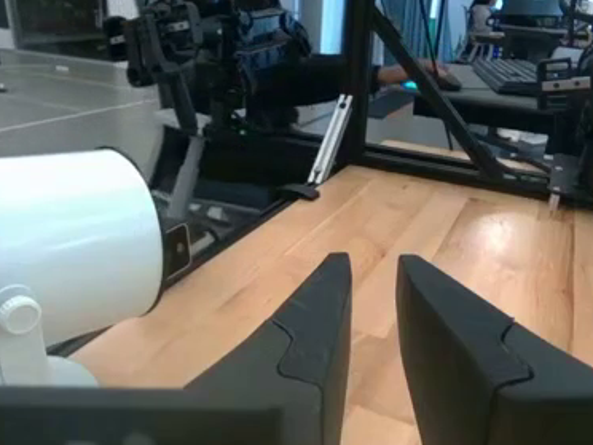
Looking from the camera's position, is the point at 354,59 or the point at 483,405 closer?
the point at 483,405

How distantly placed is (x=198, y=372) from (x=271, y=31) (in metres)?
0.635

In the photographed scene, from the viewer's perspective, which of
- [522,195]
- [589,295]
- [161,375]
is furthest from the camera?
[522,195]

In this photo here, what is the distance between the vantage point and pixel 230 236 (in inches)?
21.73

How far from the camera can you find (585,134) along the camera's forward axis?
0.666 metres

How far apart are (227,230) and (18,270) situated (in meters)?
0.340

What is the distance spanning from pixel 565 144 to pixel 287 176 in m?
0.460

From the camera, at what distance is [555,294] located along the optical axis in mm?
476

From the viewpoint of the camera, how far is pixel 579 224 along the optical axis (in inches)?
24.80

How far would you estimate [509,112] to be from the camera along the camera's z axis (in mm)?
1071

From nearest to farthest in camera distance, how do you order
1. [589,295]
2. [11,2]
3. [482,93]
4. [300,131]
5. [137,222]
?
[137,222]
[589,295]
[300,131]
[482,93]
[11,2]

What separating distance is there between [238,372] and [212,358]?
0.339 m

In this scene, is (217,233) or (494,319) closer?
(494,319)

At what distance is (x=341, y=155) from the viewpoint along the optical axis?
810 mm

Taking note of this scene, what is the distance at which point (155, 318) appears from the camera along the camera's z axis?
1.415ft

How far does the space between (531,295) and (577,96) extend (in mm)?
235

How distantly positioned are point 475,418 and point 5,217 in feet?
0.832

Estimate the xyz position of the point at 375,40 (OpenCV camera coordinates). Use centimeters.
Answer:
(12.0, -27.5, 77.2)

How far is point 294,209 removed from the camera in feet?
2.120

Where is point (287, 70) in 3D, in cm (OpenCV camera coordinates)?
(-1.3, -25.2, 85.8)

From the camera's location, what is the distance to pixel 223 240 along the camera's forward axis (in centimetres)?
54.5

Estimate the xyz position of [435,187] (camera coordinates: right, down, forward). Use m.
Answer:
(0.203, -0.051, 0.737)

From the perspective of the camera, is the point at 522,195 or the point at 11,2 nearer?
the point at 522,195
